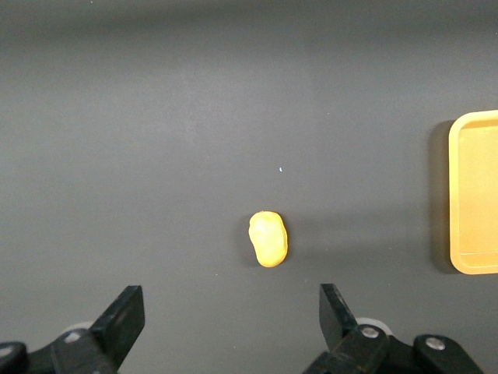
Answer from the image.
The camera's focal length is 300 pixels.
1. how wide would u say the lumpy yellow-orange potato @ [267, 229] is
roughly 58 millimeters
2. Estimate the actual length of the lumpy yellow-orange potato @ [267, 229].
roughly 91 millimeters
